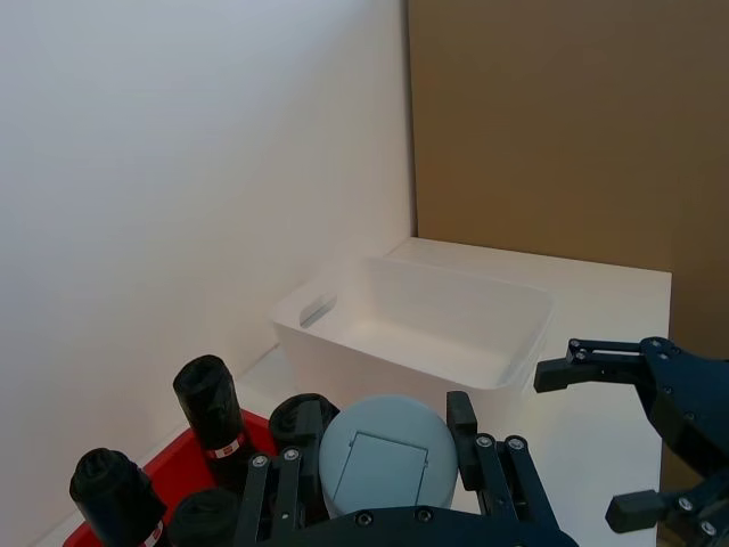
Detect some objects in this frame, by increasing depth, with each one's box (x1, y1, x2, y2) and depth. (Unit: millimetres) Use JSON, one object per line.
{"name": "black plastic bag roll", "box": [169, 489, 239, 547], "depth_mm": 247}
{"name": "black plastic bag roll", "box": [69, 448, 170, 547], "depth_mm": 289}
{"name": "black plastic bag roll", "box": [269, 393, 339, 451], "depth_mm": 315}
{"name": "black plastic bag roll", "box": [173, 356, 255, 493], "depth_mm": 354}
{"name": "red plastic bin", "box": [64, 411, 276, 547], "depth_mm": 423}
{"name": "white plastic bin", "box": [272, 259, 554, 434], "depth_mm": 680}

